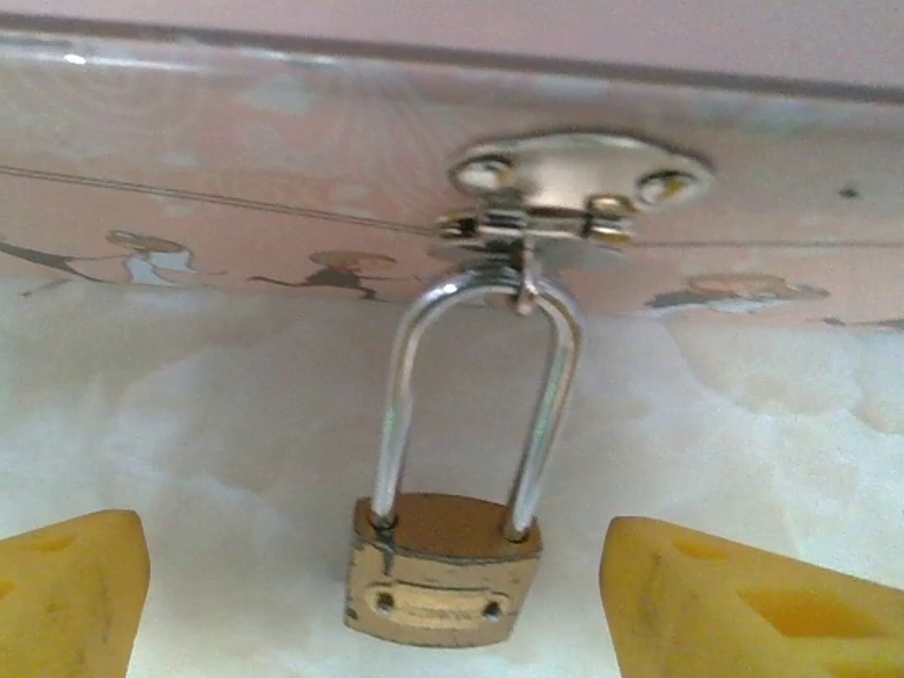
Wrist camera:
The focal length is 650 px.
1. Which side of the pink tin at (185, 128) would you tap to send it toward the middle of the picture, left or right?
Left
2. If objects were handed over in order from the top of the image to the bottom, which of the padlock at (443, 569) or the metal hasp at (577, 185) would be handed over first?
The metal hasp
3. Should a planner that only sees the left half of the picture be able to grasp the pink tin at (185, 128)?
Yes
